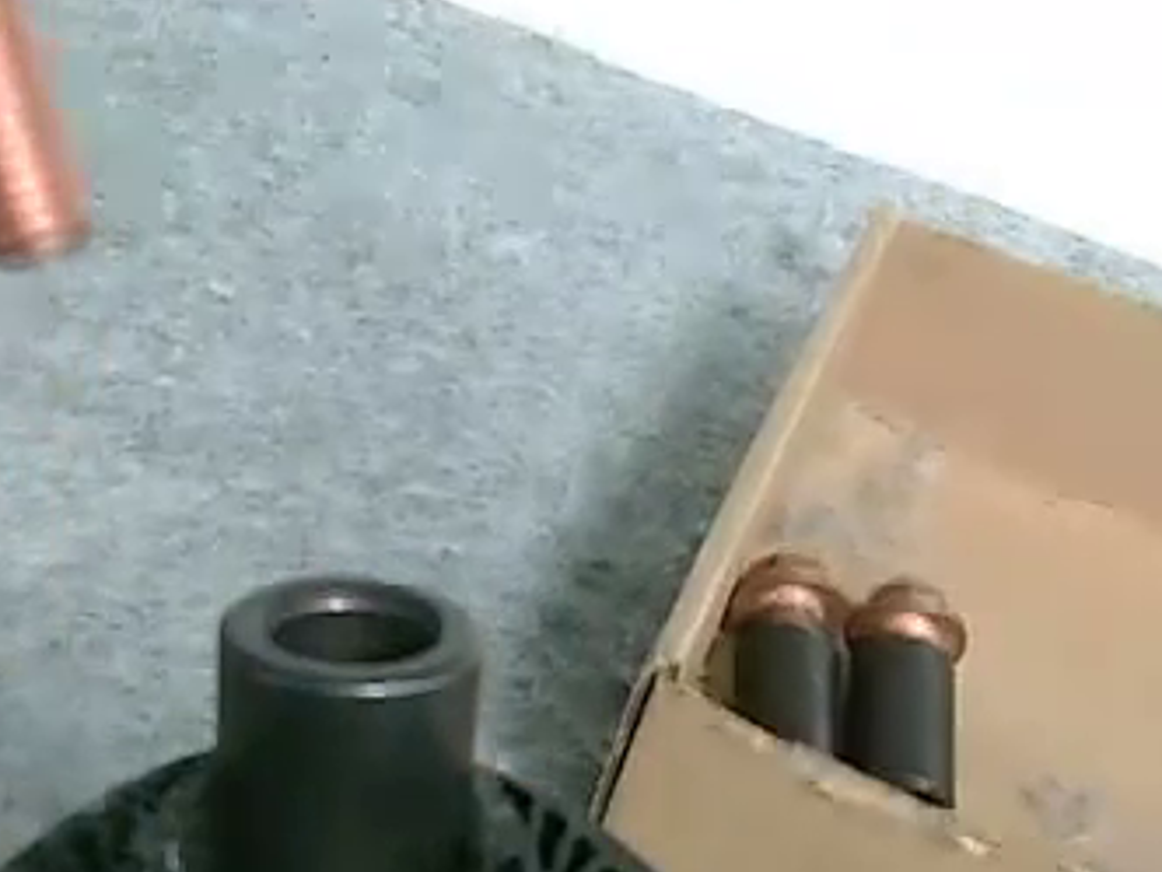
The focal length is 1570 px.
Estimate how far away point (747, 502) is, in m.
0.232
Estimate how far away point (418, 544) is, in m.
0.293
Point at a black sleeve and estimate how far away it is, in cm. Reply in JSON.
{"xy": [344, 716], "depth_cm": 10.3}
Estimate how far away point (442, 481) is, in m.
0.309
